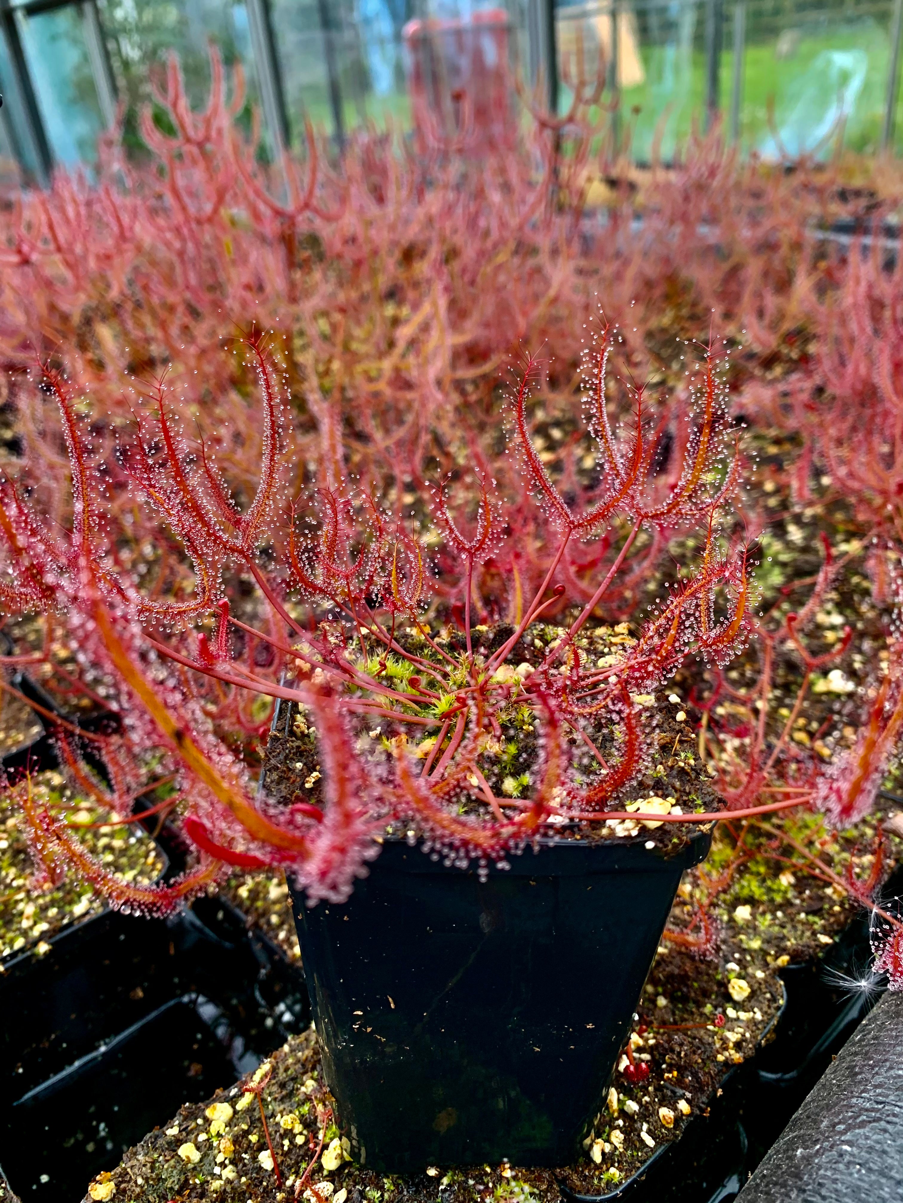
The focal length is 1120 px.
Is the black plastic pot @ (483,995) less than 20 cm from the camera? Answer: No
Find the depth of the spot at (820,911). I need it in cm. Digits only. Answer: 33.4
Depth reading at the spot at (73,970) (cm)? Digits only. Answer: 32.6
Find the distance between the black plastic pot @ (483,995) and the spot at (20,577). I need it in cm. Digits only. Answer: 12.7
How far is the spot at (464,957) to the spot at (820,911) (cm)? Digits only. Answer: 15.1
Quick one: depth of the spot at (464,957) (cm)? Digits only. Answer: 23.0
I want to know how far the spot at (20,577) is from the camera. I need it in cm. Digits only. Answer: 21.1
